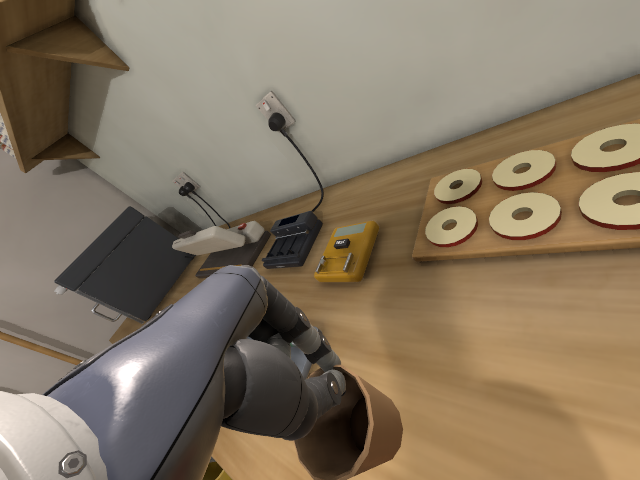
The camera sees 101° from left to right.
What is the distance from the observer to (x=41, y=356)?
1114 millimetres

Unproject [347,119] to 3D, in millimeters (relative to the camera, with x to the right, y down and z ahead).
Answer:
(58, -255, 561)

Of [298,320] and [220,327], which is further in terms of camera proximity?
[298,320]

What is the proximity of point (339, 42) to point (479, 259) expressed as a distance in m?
0.41

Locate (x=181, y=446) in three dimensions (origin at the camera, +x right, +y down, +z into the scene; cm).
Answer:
(-3.2, 4.7, 6.1)

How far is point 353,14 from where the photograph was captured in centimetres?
41.3

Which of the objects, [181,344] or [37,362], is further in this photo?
[37,362]

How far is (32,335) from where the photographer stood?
1103 mm

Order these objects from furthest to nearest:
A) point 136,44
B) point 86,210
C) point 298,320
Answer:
point 86,210, point 136,44, point 298,320

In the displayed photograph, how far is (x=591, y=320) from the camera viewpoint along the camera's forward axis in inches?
8.92

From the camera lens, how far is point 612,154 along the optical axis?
0.922 ft

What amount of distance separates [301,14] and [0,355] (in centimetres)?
159.1

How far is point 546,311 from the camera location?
0.25 metres

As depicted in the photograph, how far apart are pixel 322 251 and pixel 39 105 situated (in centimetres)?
95.0

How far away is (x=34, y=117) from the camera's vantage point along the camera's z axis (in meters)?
0.80

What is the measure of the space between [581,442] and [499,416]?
1.97 inches

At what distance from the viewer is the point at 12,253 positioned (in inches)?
42.97

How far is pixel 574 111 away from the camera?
373mm

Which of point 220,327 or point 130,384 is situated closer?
point 130,384

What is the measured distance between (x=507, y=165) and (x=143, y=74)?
83.6 centimetres

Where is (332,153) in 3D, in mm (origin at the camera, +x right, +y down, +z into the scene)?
(31, -212, 650)

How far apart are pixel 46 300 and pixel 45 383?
1.128 feet

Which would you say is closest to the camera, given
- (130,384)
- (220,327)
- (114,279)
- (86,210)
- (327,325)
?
(130,384)
